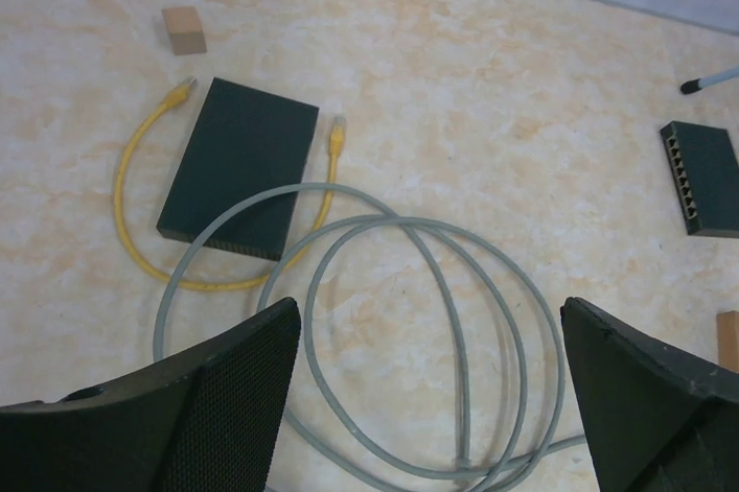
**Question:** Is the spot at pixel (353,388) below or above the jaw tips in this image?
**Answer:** below

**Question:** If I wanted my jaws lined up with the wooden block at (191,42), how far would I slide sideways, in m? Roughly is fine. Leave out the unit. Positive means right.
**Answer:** -0.24

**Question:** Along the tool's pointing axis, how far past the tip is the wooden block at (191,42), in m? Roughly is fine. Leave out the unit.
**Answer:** 0.36

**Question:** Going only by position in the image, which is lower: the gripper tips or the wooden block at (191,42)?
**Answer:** the gripper tips

